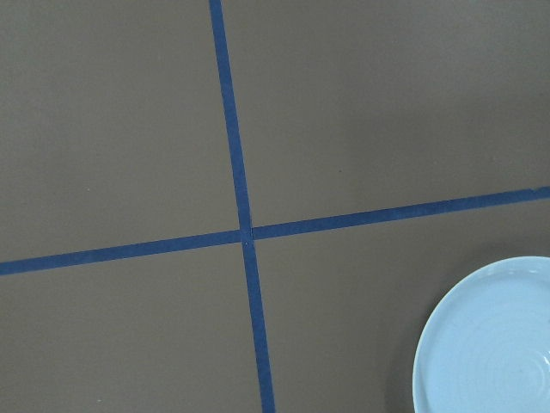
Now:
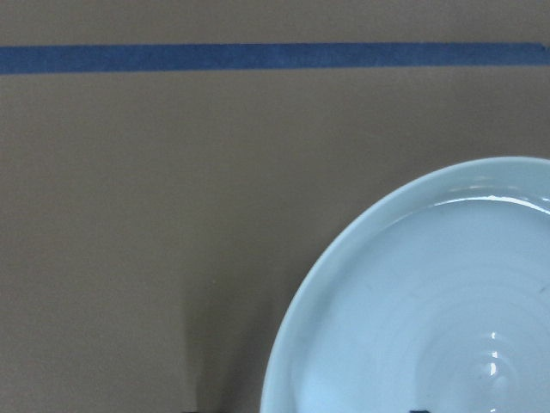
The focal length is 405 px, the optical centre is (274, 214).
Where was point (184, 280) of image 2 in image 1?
[355, 321]
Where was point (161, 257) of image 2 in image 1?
[344, 310]
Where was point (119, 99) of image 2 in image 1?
[317, 238]
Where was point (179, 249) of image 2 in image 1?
[351, 305]
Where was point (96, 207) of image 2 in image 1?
[312, 289]
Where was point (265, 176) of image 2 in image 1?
[388, 267]
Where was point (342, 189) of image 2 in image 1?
[427, 269]
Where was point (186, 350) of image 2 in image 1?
[360, 354]
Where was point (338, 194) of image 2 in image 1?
[425, 271]
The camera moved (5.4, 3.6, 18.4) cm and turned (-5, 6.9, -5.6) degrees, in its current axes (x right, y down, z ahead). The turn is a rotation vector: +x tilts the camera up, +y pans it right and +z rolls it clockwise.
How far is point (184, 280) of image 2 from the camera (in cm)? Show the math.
In image 1: (355, 321)
Lens distortion: small
With the camera's turn undone = (355, 321) rotated by (5, -6.9, 5.6) degrees = (296, 287)
Disparity in x = 296 - 184 = 112 px
Pixels from centre = 296 - 274 = 22 px
Depth = (focal length · move right - pixels from centre · move ahead) / disparity = (405 · 5.4 - 22 · 18.4) / 112 = (2187 - 404.8) / 112 = 1782.2 / 112 = 15.9 cm
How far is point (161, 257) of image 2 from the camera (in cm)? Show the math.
In image 1: (344, 310)
Lens distortion: small
With the camera's turn undone = (344, 310) rotated by (5, -6.9, 5.6) degrees = (286, 276)
Disparity in x = 286 - 161 = 125 px
Pixels from centre = 286 - 274 = 12 px
Depth = (focal length · move right - pixels from centre · move ahead) / disparity = (405 · 5.4 - 12 · 18.4) / 125 = (2187 - 220.8) / 125 = 1966.2 / 125 = 15.7 cm
